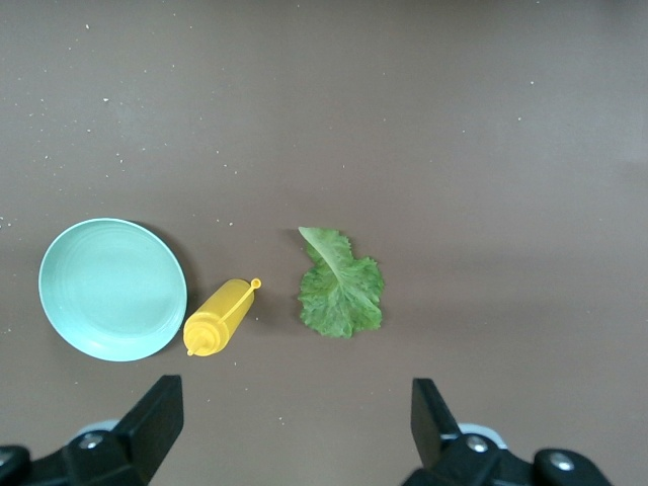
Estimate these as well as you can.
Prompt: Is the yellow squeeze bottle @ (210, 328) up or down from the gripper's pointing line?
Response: down

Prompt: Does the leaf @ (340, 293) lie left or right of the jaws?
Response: right

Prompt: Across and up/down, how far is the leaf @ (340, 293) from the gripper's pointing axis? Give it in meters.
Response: 0.033 m right, then 0.047 m down

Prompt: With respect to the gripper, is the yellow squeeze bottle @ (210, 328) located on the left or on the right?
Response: left

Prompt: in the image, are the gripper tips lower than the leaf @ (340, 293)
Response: yes

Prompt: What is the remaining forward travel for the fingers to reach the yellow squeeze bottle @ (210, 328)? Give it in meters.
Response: around 0.225 m

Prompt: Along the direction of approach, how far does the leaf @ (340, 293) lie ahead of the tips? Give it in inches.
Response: around 14.1 in

